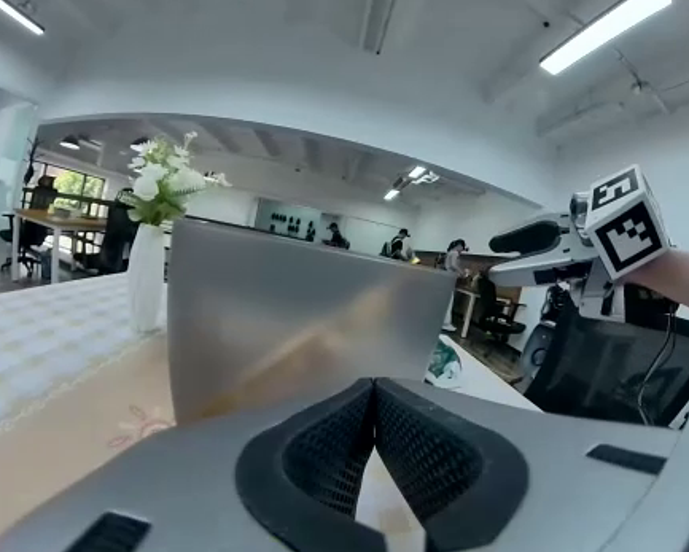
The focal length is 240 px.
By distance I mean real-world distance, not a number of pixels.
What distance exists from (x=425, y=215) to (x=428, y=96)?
3665mm

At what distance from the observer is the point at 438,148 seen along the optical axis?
283.4 cm

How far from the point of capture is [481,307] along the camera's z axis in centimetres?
368.6

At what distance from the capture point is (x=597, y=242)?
5.90 inches

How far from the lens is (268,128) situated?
9.054 ft

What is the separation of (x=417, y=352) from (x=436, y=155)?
3.260 meters

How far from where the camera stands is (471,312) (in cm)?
412.9

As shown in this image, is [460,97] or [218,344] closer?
[218,344]

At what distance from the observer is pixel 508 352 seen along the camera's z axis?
133.67 inches

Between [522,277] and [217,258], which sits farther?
[522,277]

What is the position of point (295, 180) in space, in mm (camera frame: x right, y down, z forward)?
(-1190, -2233, 5410)

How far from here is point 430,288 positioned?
11.81 inches

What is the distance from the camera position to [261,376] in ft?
0.728

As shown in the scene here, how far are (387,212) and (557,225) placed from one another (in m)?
5.873

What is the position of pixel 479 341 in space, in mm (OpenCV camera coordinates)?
(2494, 1255, 4013)

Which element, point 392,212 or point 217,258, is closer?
point 217,258

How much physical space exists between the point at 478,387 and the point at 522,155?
405.5cm
